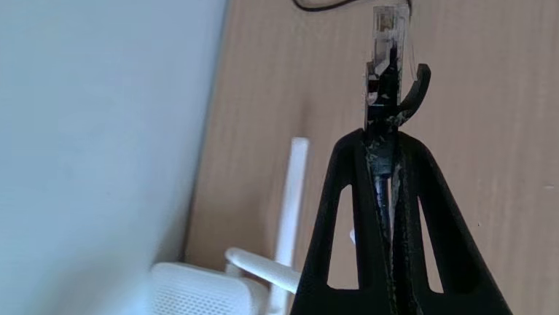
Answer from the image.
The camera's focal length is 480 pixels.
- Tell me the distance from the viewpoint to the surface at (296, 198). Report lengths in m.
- Roughly 0.407 m
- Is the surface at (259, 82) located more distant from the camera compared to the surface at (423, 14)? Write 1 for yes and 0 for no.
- 1
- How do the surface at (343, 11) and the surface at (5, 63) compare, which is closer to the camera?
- The surface at (5, 63)
